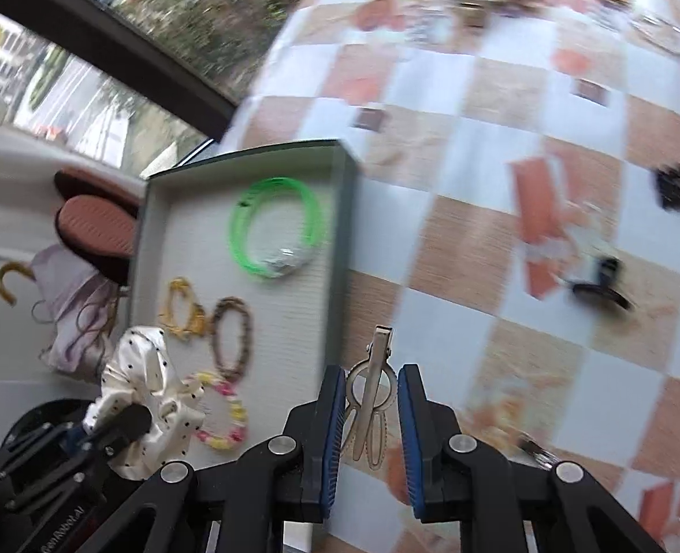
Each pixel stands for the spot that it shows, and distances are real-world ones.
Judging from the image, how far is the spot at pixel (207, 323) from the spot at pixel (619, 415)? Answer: 0.319 m.
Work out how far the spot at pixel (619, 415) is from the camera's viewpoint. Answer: 0.159 m.
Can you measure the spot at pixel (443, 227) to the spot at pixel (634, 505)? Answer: 0.244 m.
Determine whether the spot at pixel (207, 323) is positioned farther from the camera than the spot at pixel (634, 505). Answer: Yes.
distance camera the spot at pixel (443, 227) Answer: 0.228 m.
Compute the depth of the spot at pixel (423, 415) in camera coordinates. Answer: 0.086 m.
